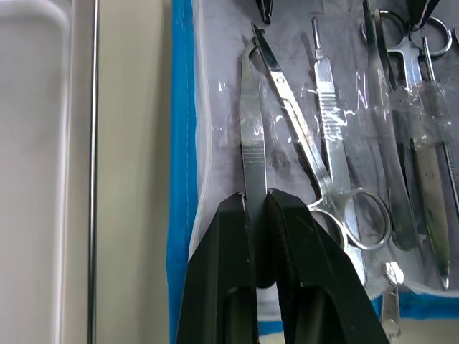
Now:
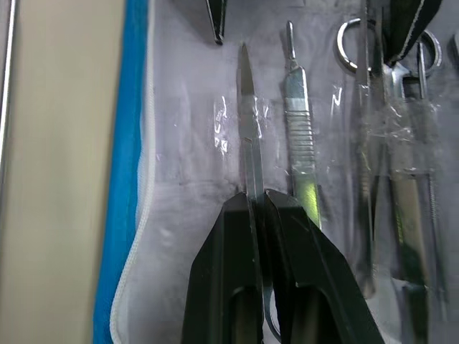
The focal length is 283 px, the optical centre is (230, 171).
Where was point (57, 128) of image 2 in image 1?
[122, 122]
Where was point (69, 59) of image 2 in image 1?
[130, 65]
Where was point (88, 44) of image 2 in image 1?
[144, 51]
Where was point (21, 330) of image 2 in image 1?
[104, 284]
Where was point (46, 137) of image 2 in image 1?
[114, 129]
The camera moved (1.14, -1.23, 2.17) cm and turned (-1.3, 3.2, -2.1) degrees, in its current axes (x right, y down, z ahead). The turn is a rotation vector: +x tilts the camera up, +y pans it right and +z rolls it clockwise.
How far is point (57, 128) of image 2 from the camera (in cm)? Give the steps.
Match in image 1: (122, 122)
Lens distortion: small
Corrected for the turn = (122, 122) rotated by (1.3, -3.2, 2.1) degrees = (105, 110)
Shift in x = 105 - 57 = 48 px
Pixels from centre = 105 - 230 = -125 px
Depth = (focal length * move right - pixels from centre * move ahead) / shift = (283 * 1.14 - (-125) * 2.17) / 48 = (322.62 - (-271.25)) / 48 = 593.87 / 48 = 12.4 cm
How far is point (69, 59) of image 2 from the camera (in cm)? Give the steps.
Match in image 1: (130, 65)
Lens distortion: small
Corrected for the turn = (130, 65) rotated by (1.3, -3.2, 2.1) degrees = (115, 51)
Shift in x = 115 - 69 = 46 px
Pixels from centre = 115 - 230 = -115 px
Depth = (focal length * move right - pixels from centre * move ahead) / shift = (283 * 1.14 - (-115) * 2.17) / 46 = (322.62 - (-249.55)) / 46 = 572.17 / 46 = 12.4 cm
